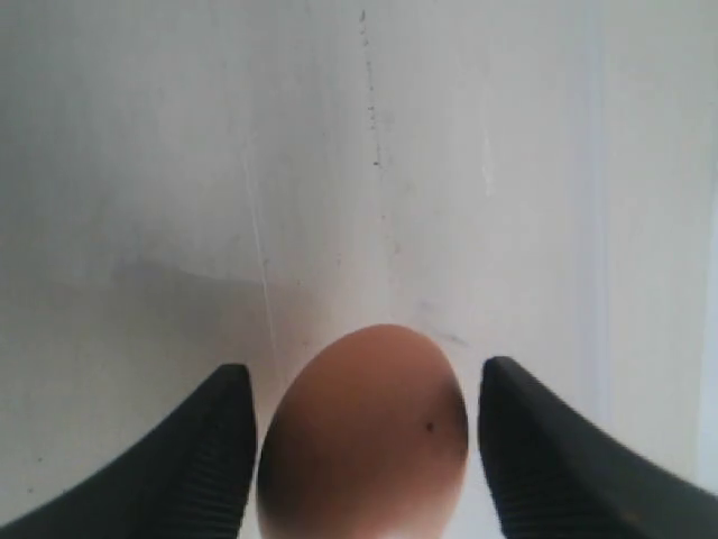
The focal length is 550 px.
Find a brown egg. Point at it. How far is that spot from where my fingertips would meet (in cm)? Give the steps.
Where the fingertips would meet: pixel (364, 403), depth ≈ 12.0 cm
Brown egg: pixel (365, 449), depth ≈ 10.2 cm
Ahead = object depth − fingertip depth = 10.2 − 12.0 = -1.8 cm
Right of the fingertips ≈ 0.0 cm
Down from the fingertips ≈ 0.3 cm
Straight-line distance = √(ahead² + right² + down²) = √((-1.8)² + 0.0² + 0.3²) = 1.8 cm
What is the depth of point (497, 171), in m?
0.183
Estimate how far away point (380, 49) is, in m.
0.144
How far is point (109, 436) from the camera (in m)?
0.118
